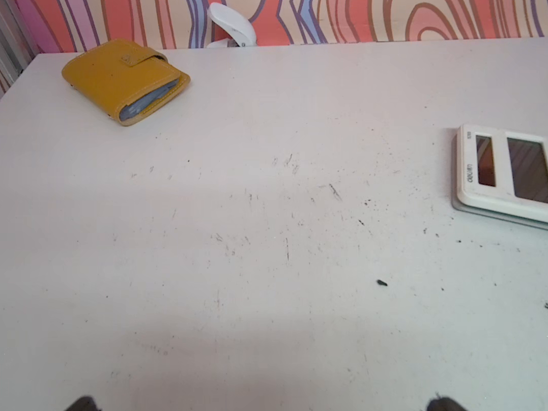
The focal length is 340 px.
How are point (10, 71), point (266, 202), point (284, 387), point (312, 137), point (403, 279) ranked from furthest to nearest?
point (10, 71), point (312, 137), point (266, 202), point (403, 279), point (284, 387)

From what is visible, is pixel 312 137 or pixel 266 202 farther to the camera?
pixel 312 137

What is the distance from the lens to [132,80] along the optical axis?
31.8cm

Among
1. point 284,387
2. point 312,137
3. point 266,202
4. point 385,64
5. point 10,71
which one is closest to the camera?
point 284,387

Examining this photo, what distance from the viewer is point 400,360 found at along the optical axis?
0.171 metres

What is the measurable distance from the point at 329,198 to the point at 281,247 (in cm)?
5.2

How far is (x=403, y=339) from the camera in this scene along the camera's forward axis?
6.99 inches

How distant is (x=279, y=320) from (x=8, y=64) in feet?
1.416

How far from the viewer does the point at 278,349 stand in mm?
174

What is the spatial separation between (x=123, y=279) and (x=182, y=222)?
5.1 centimetres

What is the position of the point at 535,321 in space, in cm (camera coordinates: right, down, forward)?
(13.8, 5.8, 18.3)

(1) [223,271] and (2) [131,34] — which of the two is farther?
(2) [131,34]

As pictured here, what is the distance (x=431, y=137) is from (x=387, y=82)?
0.083 m

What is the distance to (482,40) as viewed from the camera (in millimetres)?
387

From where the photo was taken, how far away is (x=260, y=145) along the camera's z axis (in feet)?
0.920

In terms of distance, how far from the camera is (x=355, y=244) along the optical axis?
0.708ft

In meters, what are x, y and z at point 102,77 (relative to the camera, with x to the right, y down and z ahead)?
(-0.167, -0.115, 0.330)

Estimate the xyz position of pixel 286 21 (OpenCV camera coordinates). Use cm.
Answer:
(1.4, -19.8, 40.6)

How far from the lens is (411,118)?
300 millimetres

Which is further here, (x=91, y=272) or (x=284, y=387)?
(x=91, y=272)

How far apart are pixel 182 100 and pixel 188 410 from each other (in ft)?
0.840

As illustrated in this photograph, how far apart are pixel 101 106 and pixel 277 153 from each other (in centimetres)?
17.3

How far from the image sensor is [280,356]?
0.172 m
